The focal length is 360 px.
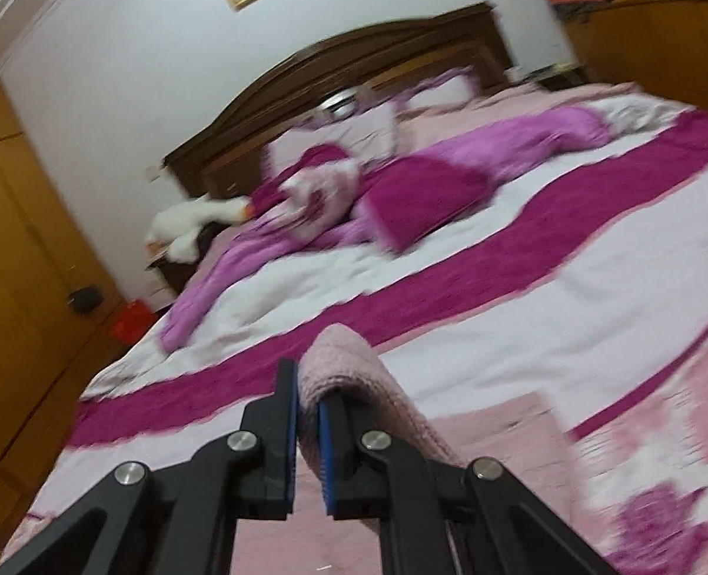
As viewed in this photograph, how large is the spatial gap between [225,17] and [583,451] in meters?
2.193

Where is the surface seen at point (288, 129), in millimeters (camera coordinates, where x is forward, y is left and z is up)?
(1724, 321, 820)

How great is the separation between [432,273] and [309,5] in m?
1.746

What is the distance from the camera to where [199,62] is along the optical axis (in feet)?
5.185

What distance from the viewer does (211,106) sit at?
1.714 m

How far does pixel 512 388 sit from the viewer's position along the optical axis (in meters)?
0.323

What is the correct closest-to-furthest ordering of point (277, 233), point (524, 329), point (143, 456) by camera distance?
1. point (524, 329)
2. point (143, 456)
3. point (277, 233)

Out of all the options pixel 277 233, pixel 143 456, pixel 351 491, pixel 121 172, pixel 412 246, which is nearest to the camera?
pixel 351 491

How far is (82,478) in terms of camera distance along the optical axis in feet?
1.504

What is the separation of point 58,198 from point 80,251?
43.6 centimetres

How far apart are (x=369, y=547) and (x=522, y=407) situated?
0.582 feet

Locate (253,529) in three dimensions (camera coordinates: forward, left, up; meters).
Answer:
(0.297, 0.092, -0.249)

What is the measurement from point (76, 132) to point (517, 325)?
259.7 cm

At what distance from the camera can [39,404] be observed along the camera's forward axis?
1281mm

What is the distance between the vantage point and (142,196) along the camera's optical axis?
76.41 inches

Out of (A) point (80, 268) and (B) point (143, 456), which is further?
(A) point (80, 268)

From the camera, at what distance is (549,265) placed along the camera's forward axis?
1.365 ft

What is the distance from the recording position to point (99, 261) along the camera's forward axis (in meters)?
2.094

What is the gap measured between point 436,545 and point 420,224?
2.093 ft

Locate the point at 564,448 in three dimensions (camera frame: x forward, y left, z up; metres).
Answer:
(0.238, -0.177, -0.130)

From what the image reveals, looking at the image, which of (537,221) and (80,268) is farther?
(80,268)

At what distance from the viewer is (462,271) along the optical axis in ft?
1.725

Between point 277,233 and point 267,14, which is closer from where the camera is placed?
point 277,233
